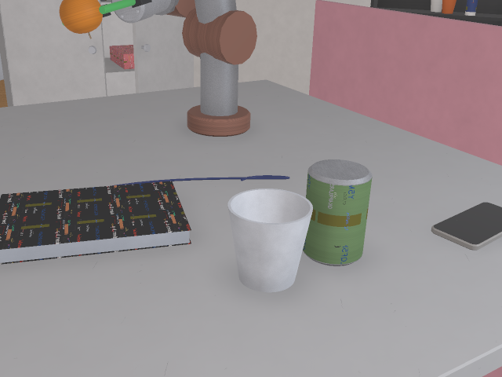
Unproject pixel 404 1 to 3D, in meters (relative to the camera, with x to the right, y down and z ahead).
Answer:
(0.725, -0.880, 2.656)

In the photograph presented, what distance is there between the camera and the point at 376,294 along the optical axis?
24.13 inches

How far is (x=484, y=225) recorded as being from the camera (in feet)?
2.48

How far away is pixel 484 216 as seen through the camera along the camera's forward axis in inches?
30.89

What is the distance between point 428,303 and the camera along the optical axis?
0.60 metres

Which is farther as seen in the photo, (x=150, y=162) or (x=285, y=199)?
(x=150, y=162)

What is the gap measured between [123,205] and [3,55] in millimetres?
1593

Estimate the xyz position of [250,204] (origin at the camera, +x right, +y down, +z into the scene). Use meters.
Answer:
(0.000, 0.018, 0.641)

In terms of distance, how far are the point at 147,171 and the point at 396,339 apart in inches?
20.48

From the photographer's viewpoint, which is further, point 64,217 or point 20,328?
point 64,217

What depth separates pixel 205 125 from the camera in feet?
3.59

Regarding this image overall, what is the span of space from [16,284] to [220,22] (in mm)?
611

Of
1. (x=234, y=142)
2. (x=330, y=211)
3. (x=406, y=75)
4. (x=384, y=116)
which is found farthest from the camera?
(x=384, y=116)

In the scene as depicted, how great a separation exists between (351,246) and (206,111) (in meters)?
0.55

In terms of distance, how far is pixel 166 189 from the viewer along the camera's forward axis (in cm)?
80.7

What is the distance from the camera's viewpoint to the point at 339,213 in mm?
633

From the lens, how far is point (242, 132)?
1.12 meters
